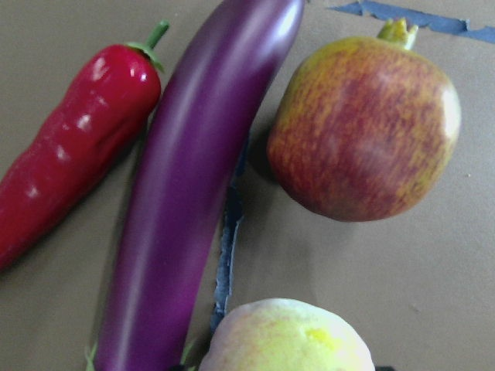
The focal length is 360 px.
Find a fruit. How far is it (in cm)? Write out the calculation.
Pixel: (365, 131)
Edges: (279, 182), (446, 76)
Span in the image = sqrt((446 - 279)^2 + (182 - 76)^2) = 198 px
Actual span: about 7.4 cm
Distance = focal length * actual span / span in the image = 360 * 7.4 / 198 = 13.5 cm
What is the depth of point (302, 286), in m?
0.190
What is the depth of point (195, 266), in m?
0.154
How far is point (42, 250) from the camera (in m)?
0.172
